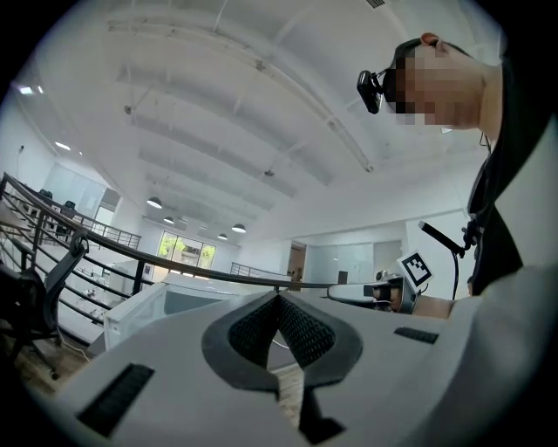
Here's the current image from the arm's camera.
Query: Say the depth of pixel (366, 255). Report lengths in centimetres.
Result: Estimated at 394.2 cm.
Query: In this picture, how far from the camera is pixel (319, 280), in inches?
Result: That's 195.3 in.
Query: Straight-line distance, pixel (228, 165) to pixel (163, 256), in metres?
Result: I get 5.381 m.
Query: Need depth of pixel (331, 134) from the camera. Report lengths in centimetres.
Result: Depth: 225.2 cm.
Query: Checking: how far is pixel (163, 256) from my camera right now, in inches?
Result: The camera is 198.2 in from pixel (163, 256).
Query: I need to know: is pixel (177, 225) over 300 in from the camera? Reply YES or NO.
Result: NO
